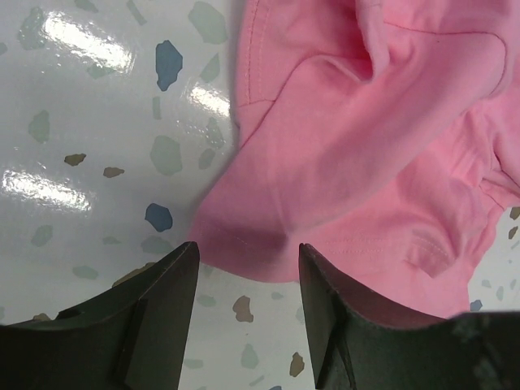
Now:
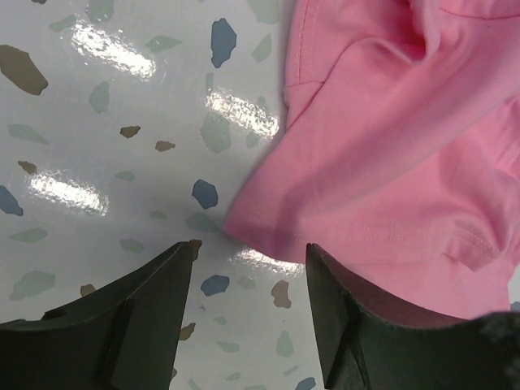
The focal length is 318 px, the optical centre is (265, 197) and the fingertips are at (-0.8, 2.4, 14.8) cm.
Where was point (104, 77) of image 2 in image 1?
[43, 106]
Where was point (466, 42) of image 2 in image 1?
[418, 56]
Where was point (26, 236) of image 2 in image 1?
out of view
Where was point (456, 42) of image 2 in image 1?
[407, 57]
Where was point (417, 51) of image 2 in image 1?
[368, 68]
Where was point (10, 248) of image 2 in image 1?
out of view
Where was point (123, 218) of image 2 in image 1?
[74, 246]
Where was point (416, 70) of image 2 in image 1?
[368, 86]
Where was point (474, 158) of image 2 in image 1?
[429, 169]
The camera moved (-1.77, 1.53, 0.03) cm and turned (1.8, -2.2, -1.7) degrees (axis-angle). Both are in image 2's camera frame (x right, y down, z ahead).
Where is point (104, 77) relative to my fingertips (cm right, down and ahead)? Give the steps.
Same point in image 1: (43, 106)
Lens distortion: small
Corrected for the turn = (43, 106) rotated by (-1.8, 2.2, 1.7) degrees = (65, 113)
Parallax in x = 65 - 104 = -39 px
Pixels from centre = 65 - 265 = -200 px
Depth = (focal length * move right - pixels from centre * move ahead) / parallax = (318 * (-1.77) - (-200) * 0.03) / (-39) = (-562.86 - (-6)) / (-39) = -556.86 / (-39) = 14.3 cm
Right of the camera = (x - centre x) * depth / focal length = (104 - 265) * 14.3 / 318 = -7.2 cm
Down from the camera = (y - centre y) * depth / focal length = (77 - 197) * 14.3 / 318 = -5.4 cm
From the fingertips = (right, down, depth) - fingertips = (-7.2, -5.4, 14.3) - (-0.8, 2.4, 14.8) = (-6.4, -7.8, -0.5) cm
Between the fingers? no
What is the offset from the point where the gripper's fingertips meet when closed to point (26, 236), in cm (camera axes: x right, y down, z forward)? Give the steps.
Same point in image 1: out of view, so can't triangulate
Depth: about 14.2 cm
Right of the camera = (x - centre x) * depth / focal length = (26 - 265) * 14.2 / 318 = -10.7 cm
Down from the camera = (y - centre y) * depth / focal length = (236 - 197) * 14.2 / 318 = 1.7 cm
From the fingertips = (right, down, depth) - fingertips = (-10.7, 1.7, 14.2) - (-0.8, 2.4, 14.8) = (-9.9, -0.7, -0.6) cm
Between the fingers? no
